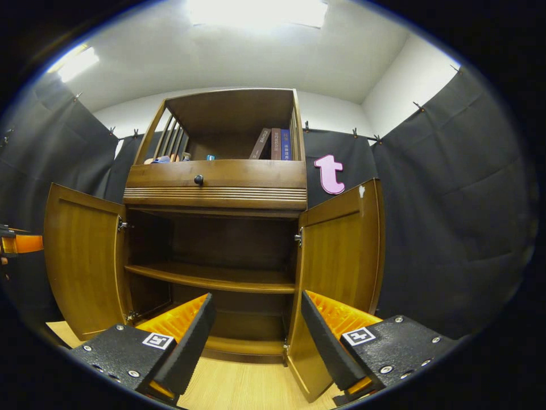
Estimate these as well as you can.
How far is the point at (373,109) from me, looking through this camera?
188.6cm

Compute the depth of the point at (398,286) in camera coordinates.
81.5cm

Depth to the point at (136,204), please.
48.3cm

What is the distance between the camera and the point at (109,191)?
103.0cm

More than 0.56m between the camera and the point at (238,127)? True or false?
true

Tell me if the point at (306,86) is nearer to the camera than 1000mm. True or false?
false

